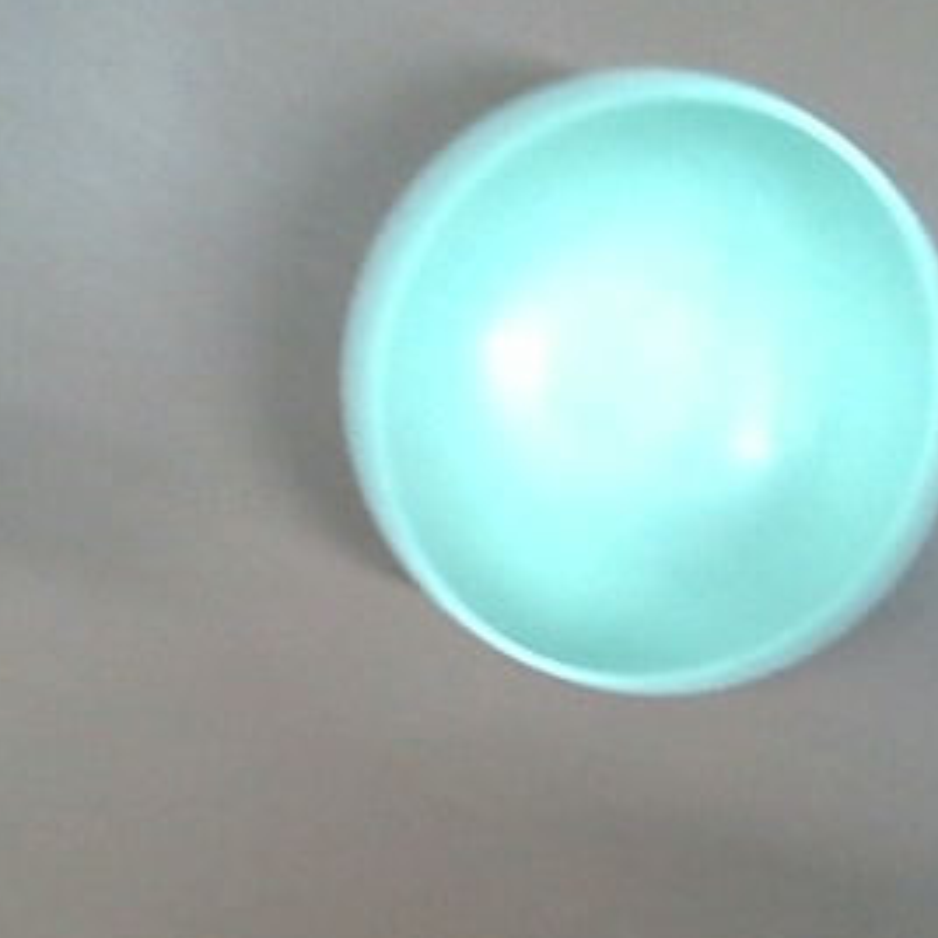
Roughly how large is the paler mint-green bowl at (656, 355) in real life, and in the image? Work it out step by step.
Actual span ≈ 14.1 cm
Edges: (396, 209), (911, 553)
Apparent span = √((911 − 396)² + (553 − 209)²) = 619 px
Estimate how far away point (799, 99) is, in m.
0.340
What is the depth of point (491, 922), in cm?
39.6
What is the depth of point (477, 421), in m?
0.339
